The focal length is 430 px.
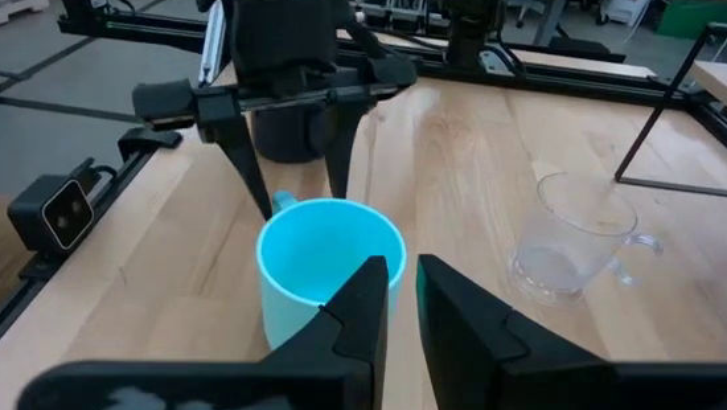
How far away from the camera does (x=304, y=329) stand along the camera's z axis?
6.7cm

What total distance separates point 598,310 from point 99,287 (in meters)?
0.388

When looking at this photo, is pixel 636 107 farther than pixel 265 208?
Yes

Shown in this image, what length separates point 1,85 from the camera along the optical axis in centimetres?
207.0

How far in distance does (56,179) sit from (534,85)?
63.0 cm

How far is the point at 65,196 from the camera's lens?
31.7 centimetres

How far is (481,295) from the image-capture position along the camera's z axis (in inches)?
3.16

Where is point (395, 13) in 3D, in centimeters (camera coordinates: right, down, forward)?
(15.8, -93.9, 208.3)

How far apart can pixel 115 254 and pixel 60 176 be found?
0.072 metres

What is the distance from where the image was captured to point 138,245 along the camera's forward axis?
34.7 cm

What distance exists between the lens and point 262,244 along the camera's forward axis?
24.1cm

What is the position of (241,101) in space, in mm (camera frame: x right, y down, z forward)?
(-76, -64, 263)

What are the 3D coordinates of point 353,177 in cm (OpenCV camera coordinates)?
(-1.1, -2.8, 44.8)

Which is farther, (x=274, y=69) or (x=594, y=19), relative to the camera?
(x=594, y=19)

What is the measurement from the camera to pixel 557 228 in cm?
30.6

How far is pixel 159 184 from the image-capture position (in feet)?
1.336

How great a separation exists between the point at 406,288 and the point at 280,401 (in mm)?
314

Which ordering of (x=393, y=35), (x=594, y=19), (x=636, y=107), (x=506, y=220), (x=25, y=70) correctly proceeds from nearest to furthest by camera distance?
1. (x=506, y=220)
2. (x=636, y=107)
3. (x=393, y=35)
4. (x=25, y=70)
5. (x=594, y=19)

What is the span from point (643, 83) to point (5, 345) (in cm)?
85.8

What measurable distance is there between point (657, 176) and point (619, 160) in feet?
0.148

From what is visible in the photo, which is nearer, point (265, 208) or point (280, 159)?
point (265, 208)

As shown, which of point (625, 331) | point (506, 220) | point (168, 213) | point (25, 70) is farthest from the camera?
point (25, 70)

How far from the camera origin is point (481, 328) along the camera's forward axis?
6.7 cm
